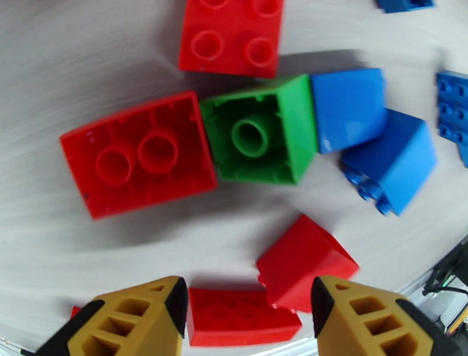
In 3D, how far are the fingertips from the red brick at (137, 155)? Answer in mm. 67 mm
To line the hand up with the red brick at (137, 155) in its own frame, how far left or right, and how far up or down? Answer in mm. left by 36 mm and up by 56 mm
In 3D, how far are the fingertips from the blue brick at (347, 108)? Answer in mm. 84 mm
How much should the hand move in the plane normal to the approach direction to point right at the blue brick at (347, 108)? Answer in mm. right by 40 mm and up by 66 mm
